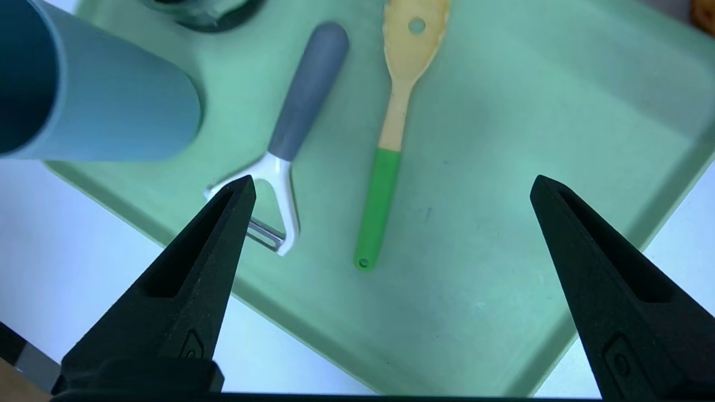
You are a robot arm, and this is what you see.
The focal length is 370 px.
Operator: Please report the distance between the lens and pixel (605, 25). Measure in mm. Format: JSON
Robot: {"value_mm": 211}
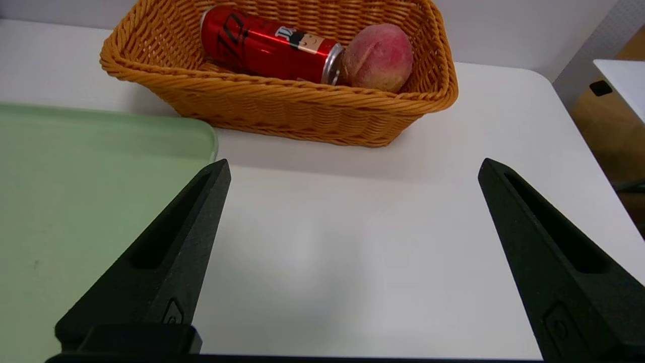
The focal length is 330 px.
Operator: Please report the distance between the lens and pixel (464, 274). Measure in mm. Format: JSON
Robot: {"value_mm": 272}
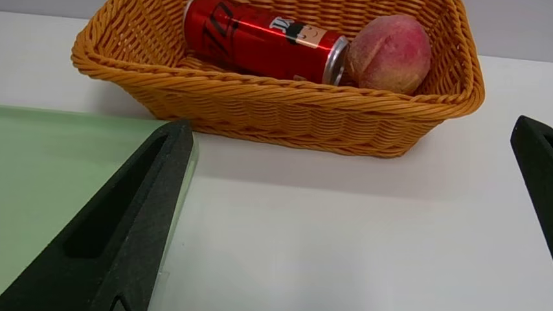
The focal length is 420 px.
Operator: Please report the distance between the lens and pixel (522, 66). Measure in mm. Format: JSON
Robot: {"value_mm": 458}
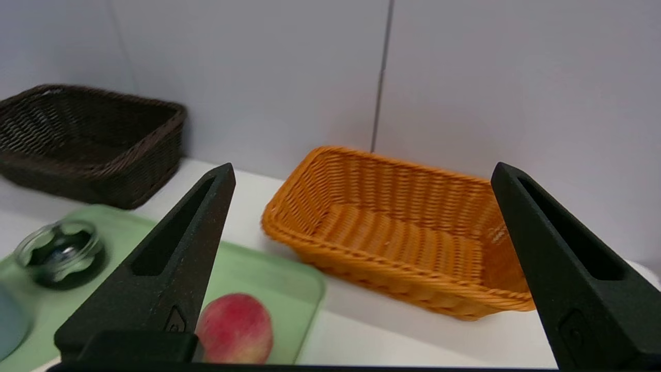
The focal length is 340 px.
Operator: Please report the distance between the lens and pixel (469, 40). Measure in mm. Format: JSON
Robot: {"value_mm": 368}
